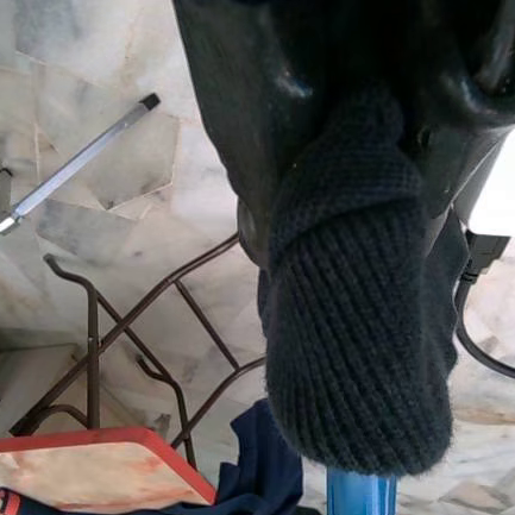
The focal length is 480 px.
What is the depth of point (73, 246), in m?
1.176
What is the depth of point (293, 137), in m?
0.063
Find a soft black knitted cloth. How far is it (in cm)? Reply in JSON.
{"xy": [358, 314], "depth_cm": 5.2}
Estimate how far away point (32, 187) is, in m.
1.057
